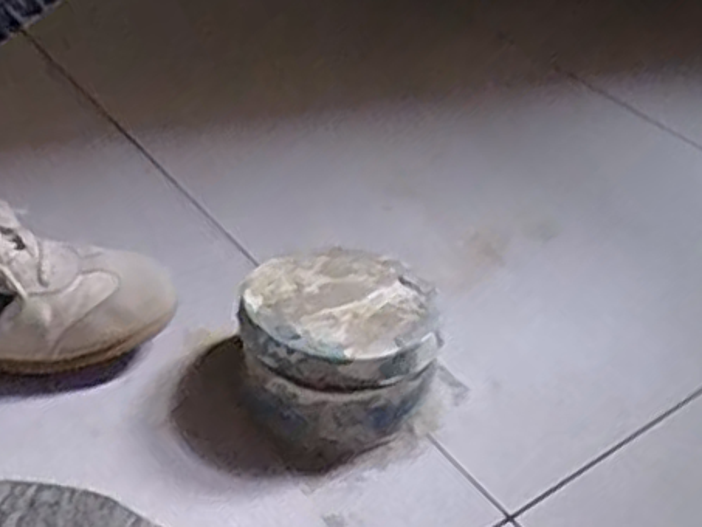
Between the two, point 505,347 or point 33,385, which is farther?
point 505,347

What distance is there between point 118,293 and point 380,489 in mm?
181

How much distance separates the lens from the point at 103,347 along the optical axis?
513 millimetres

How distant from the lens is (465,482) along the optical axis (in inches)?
19.67

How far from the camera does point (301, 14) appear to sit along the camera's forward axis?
3.594 ft

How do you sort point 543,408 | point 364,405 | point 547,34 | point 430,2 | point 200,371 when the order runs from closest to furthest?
point 364,405, point 200,371, point 543,408, point 547,34, point 430,2

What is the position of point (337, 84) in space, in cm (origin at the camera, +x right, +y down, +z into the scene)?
(-1.7, -21.3, 110.3)

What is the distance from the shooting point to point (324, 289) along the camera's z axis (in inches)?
20.46

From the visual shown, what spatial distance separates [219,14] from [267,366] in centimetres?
75.8

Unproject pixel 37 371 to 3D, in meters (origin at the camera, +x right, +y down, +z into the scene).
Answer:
(-0.173, 0.060, 0.511)

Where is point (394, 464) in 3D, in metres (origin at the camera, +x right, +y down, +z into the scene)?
(0.023, 0.108, 0.501)

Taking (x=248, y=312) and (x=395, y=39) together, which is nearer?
(x=248, y=312)

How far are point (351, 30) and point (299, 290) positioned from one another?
2.073 feet

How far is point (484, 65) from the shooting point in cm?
101.4

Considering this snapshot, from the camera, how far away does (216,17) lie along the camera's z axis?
45.08 inches

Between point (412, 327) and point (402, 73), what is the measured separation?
0.639 meters

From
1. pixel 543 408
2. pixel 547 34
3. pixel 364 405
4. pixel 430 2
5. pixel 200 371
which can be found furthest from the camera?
pixel 430 2

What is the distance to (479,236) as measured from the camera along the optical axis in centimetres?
66.5

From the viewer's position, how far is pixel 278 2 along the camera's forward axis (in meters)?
1.090

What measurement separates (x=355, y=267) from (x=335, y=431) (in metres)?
0.097

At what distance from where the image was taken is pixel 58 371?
20.13 inches

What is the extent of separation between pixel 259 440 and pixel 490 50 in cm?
62.1

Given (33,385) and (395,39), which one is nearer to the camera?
(33,385)
